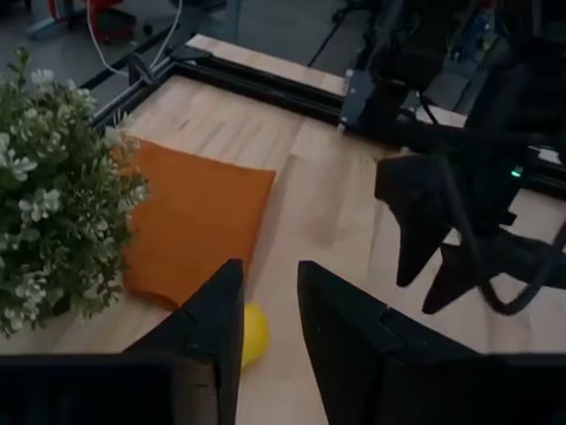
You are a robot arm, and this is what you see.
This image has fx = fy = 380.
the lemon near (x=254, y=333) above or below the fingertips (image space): below
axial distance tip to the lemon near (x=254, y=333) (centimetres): 17.8
